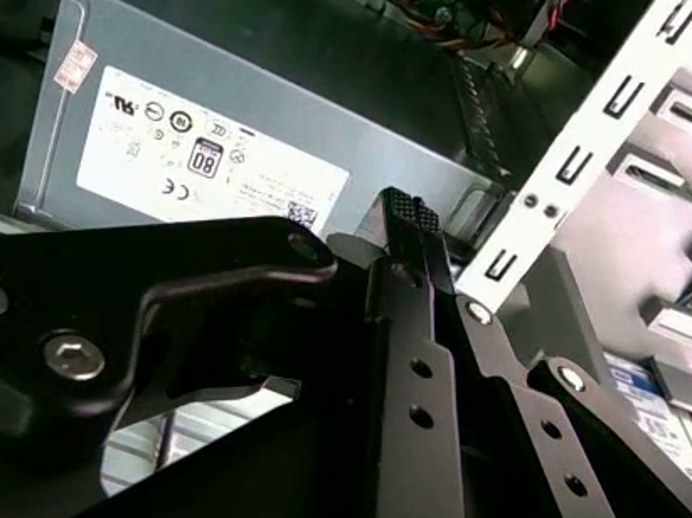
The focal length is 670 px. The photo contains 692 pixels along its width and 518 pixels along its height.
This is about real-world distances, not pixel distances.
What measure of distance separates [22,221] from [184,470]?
175 millimetres

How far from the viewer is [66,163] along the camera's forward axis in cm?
21.2

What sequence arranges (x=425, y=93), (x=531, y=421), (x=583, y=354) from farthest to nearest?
(x=583, y=354)
(x=425, y=93)
(x=531, y=421)

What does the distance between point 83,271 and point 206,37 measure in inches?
4.95

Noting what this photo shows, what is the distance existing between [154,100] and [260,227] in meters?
0.11

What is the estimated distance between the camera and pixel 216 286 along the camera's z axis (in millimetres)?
96

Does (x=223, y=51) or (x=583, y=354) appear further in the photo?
(x=583, y=354)

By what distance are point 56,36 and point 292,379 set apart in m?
0.14

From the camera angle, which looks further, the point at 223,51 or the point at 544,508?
the point at 223,51

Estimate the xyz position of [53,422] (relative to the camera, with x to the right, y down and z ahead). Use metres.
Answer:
(-0.029, 0.016, 0.067)

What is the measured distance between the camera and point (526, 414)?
92 millimetres

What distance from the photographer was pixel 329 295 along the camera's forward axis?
11.1cm

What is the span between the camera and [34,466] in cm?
6.9

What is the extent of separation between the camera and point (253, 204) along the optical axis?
21.6 centimetres

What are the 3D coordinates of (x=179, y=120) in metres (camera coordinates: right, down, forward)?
(-0.050, -0.041, 0.202)

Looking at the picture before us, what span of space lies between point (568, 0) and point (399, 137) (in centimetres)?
5.9

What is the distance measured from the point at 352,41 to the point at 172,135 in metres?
0.09

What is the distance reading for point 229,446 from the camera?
79 mm

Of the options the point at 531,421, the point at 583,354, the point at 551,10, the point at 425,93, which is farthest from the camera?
the point at 583,354

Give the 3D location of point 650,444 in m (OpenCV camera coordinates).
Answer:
(0.048, 0.029, 0.102)

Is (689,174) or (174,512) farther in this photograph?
(689,174)

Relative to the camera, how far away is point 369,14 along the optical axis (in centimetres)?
30.7

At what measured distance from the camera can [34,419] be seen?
66 millimetres
